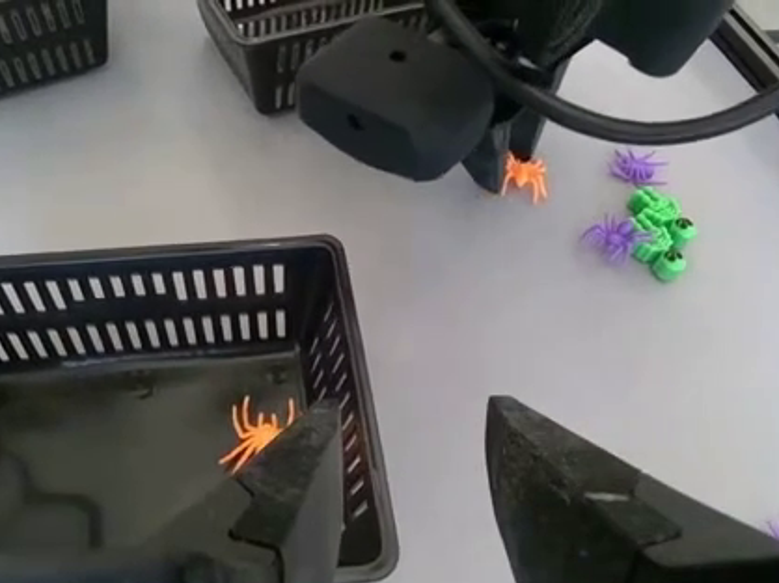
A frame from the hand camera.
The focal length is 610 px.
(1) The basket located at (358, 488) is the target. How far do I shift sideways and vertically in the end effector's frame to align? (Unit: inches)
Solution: 0.3 inches to the left, then 1.9 inches down.
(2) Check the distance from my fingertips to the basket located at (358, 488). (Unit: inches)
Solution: Roughly 2.8 inches.
